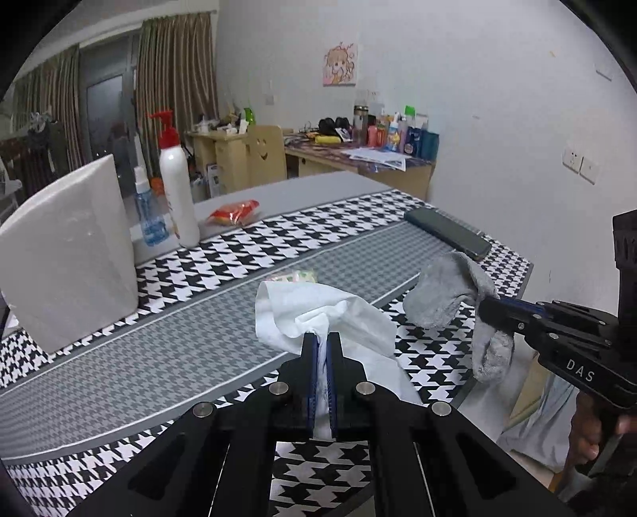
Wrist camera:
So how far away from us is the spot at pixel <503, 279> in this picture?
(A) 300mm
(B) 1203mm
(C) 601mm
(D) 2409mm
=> A
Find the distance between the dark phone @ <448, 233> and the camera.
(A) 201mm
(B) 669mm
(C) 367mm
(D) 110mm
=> C
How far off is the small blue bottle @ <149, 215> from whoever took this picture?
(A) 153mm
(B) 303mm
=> B
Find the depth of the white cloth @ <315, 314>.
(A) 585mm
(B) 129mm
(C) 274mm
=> B
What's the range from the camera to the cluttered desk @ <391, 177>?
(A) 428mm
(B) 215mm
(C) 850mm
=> C
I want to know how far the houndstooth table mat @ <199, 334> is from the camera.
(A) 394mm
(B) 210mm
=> B
